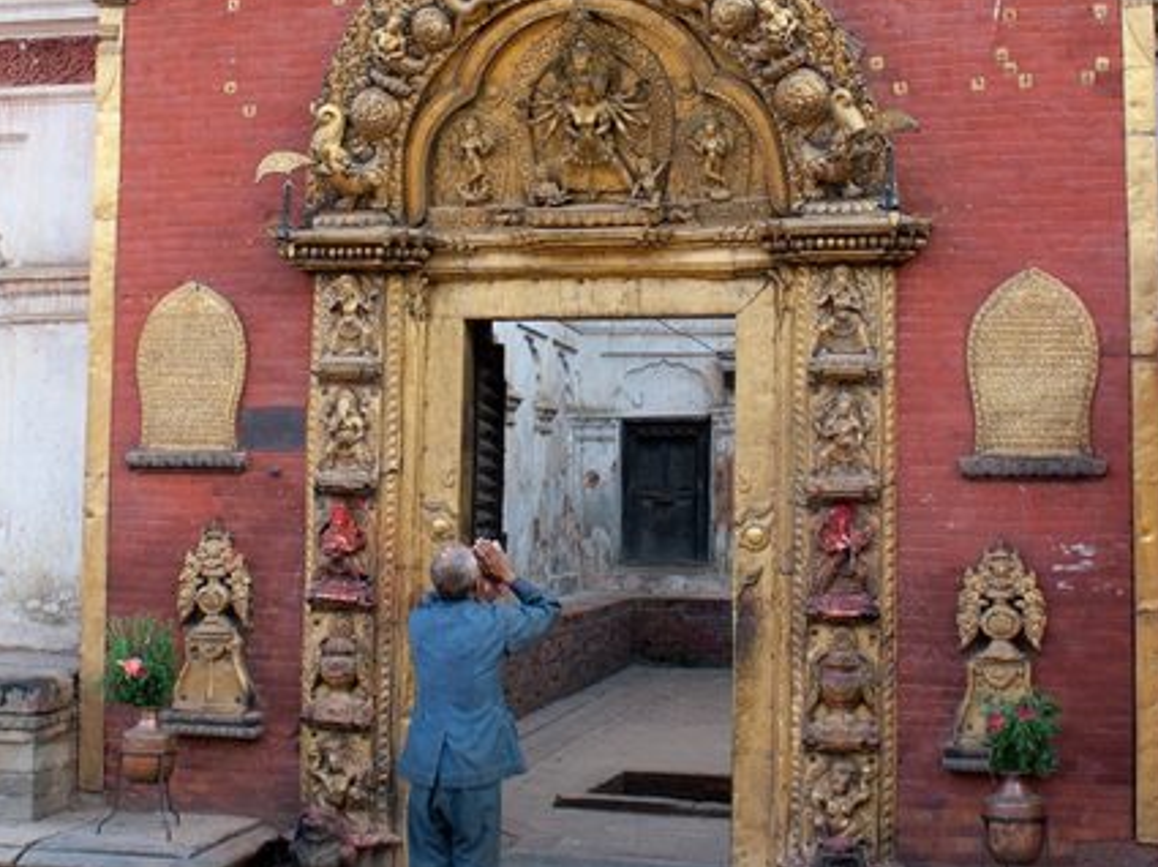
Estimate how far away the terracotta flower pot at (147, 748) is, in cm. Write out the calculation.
Opposite edges: (147, 711), (147, 786)
Physical size ≈ 36.5 cm
Size in the image = 786 - 711 = 75 px
Focal length ≈ 1840 px
Distance from the camera = focal length × physical size / size in the image = 1840 × 36.5 / 75 = 895.5 cm
